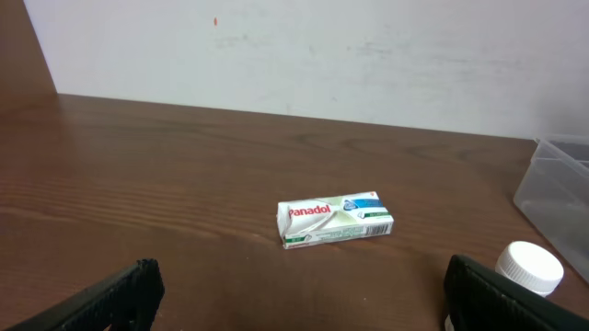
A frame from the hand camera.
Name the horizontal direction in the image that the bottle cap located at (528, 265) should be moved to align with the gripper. left
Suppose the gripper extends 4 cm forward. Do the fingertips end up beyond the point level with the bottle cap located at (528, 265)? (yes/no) No
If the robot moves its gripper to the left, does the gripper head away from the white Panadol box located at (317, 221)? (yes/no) Yes
